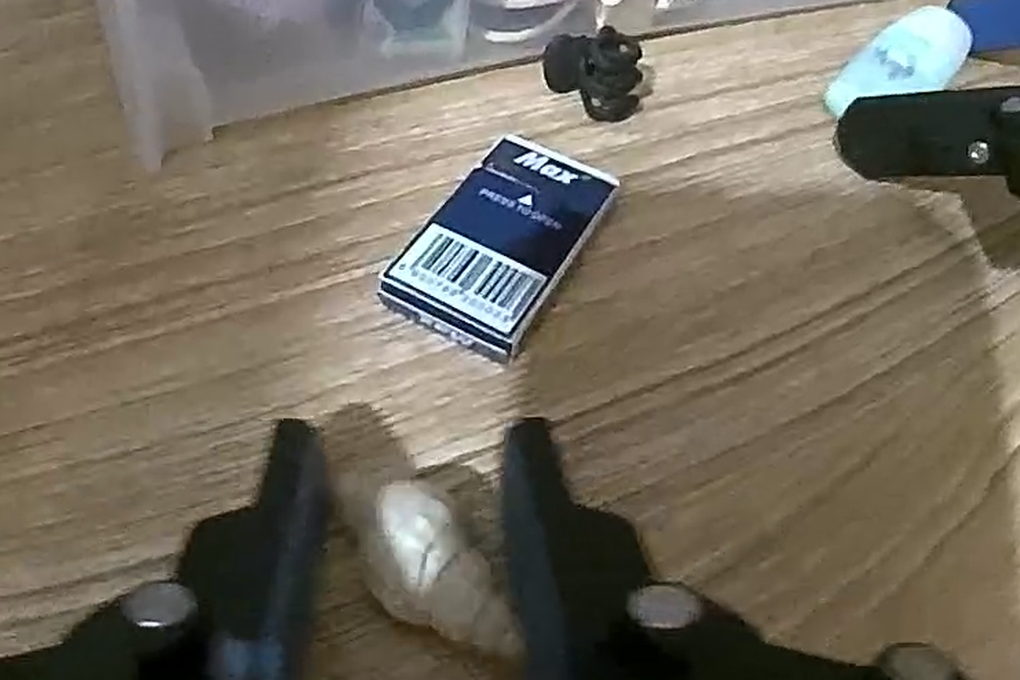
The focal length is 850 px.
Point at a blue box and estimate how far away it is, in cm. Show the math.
Location: (500, 248)
Edges: (443, 203), (561, 280)
Apparent size = sqrt((561 - 443)^2 + (280 - 203)^2) = 141 px
Real size ≈ 2.7 cm
Distance from the camera = focal length * real size / apparent size = 850 * 2.7 / 141 = 16.3 cm
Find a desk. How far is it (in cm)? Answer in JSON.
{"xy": [4, 335], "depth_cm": 14.5}
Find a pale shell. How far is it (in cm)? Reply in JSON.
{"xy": [434, 562], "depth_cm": 10.9}
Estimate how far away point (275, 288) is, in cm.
15.6
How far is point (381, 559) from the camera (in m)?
0.11
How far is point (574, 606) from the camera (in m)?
0.08
